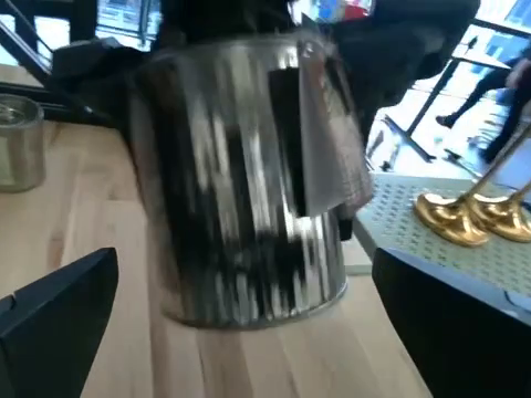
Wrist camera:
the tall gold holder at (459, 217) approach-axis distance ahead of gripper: 19.3 cm
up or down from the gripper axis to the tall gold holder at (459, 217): Down
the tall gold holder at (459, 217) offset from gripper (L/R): Right 20.0 cm
